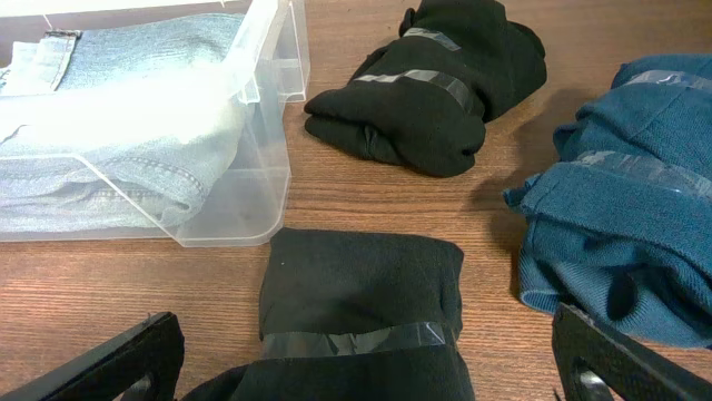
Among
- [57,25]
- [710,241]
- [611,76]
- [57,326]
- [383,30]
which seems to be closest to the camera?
[710,241]

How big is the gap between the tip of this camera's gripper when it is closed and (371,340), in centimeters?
9.3

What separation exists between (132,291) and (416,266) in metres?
0.20

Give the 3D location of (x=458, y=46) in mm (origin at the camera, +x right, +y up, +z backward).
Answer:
(93, 134, -316)

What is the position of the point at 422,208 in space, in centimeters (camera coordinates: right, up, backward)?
(5.3, -0.7, -27.5)

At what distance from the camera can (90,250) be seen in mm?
275

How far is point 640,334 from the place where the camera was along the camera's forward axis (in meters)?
0.20

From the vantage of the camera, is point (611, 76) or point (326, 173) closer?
point (326, 173)

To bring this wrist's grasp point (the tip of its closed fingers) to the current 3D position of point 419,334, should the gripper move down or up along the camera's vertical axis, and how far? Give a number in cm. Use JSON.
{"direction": "down", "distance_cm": 3.3}

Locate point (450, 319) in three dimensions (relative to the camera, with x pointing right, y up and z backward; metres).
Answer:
(0.052, -0.064, -0.194)

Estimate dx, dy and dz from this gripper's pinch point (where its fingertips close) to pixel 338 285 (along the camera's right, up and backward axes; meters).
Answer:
(-0.008, -0.014, -0.109)

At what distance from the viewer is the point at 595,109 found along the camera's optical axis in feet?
0.79

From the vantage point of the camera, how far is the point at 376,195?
287 mm

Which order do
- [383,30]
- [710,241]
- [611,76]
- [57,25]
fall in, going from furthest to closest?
[57,25]
[383,30]
[611,76]
[710,241]

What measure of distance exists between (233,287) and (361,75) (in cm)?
21.0

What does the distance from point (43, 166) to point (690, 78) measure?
1.254ft

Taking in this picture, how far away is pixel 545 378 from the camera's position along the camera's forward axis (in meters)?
0.20

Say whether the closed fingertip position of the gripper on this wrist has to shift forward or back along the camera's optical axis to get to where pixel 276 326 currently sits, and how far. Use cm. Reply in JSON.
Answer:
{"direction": "forward", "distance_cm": 9.7}

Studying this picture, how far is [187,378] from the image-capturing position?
8.26 inches

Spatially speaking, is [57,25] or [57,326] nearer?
[57,326]

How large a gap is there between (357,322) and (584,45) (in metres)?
0.41

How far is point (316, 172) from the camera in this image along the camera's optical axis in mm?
309

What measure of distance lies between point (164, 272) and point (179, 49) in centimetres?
23.2

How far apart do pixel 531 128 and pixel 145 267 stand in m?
0.34

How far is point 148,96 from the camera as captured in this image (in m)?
0.15

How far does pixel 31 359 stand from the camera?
0.22m

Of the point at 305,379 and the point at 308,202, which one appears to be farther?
the point at 308,202
